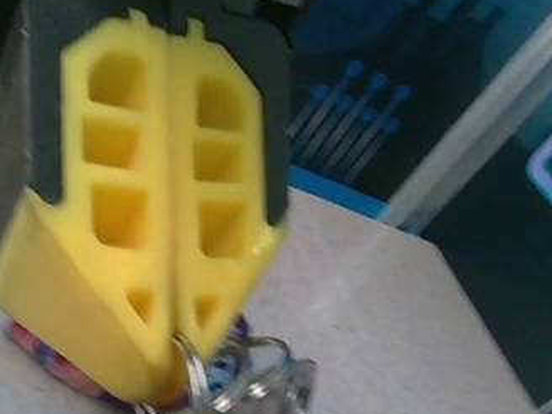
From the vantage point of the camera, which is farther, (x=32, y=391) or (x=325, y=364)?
(x=325, y=364)

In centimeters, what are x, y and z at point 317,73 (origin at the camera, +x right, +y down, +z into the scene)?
(4.3, -14.8, 77.6)

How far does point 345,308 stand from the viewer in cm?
62.6

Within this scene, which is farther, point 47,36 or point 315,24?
point 315,24

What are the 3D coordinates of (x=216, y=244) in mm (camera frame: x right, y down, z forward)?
(-11, 7, 124)

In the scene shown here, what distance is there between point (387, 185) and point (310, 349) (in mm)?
408

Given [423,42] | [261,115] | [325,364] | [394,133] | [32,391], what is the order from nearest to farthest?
[261,115]
[32,391]
[325,364]
[423,42]
[394,133]

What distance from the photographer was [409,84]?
2.683ft

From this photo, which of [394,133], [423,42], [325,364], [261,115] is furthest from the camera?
[394,133]

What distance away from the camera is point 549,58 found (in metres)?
0.805

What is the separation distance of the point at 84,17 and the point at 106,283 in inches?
1.84

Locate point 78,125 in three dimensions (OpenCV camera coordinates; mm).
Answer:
(-32, -13, 106)

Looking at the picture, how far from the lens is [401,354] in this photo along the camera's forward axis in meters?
0.619

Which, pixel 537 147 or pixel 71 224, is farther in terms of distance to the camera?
pixel 537 147

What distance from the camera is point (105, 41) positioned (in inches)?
4.47

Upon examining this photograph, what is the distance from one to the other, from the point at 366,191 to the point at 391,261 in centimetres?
16.0

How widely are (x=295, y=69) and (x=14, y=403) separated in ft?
1.728

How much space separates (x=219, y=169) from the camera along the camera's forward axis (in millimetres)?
126

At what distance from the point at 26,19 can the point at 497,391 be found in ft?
2.159

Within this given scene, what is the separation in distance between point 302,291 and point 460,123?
37.0cm

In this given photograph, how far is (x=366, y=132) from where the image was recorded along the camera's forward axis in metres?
0.843

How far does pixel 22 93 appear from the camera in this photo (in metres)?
0.104

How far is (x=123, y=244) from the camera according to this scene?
0.374 ft
